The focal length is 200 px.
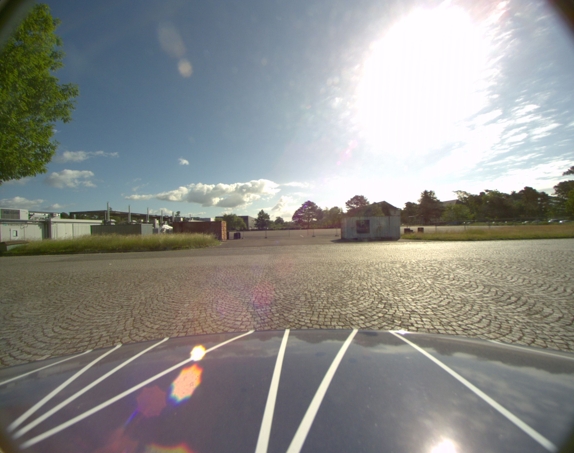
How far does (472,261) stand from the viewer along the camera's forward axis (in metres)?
8.49

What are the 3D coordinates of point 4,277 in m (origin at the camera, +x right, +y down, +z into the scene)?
(-11.91, 2.06, 8.45)

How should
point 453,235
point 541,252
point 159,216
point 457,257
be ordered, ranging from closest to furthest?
point 457,257 < point 541,252 < point 453,235 < point 159,216

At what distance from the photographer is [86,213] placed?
50.1 m

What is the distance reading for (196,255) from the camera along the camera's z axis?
13.4 meters

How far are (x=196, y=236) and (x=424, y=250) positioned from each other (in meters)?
19.8

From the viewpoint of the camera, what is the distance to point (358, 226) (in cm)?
2244

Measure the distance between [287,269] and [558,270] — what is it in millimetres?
8950

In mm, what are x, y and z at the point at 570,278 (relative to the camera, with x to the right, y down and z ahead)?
(7763, 1373, 5543)

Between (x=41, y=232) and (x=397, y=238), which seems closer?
(x=397, y=238)

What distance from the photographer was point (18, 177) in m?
6.85

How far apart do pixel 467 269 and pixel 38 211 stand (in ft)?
205

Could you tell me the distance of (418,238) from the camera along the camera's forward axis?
20.6 meters

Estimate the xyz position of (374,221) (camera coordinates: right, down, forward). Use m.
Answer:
(9.62, -0.75, 22.51)

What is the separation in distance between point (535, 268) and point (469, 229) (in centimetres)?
2004

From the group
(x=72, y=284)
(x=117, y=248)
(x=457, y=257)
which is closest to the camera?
(x=72, y=284)

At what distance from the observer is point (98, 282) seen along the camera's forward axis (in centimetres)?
701

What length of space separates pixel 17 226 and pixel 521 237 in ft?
211

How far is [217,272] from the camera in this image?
7812mm

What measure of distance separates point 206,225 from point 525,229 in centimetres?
3691

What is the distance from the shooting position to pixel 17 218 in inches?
1219

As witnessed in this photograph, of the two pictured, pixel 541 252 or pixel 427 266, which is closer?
pixel 427 266

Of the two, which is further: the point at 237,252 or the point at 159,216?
the point at 159,216
